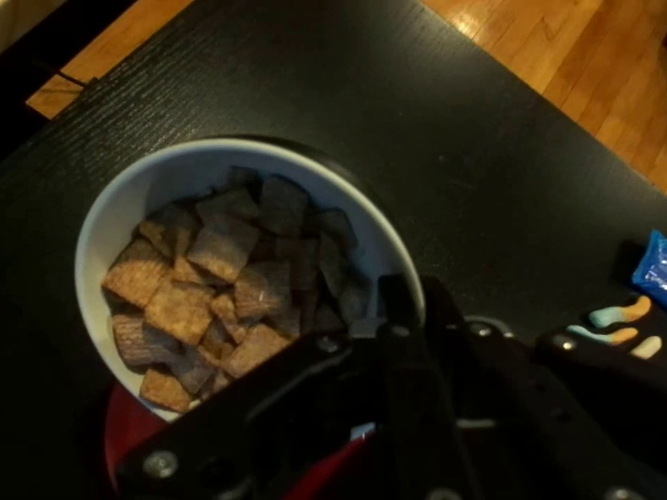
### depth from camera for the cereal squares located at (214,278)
Approx. 18.3 cm.

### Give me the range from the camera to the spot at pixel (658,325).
Approx. 38.0 cm.

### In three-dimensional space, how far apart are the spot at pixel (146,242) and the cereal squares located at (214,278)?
Approx. 2.8 cm.

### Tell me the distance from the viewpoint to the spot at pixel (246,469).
Approx. 8.5 cm.

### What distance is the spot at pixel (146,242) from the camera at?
Approx. 18.5 cm.

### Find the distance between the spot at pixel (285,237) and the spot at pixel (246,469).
Approx. 10.7 cm.

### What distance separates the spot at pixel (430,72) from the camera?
Approx. 39.6 cm.

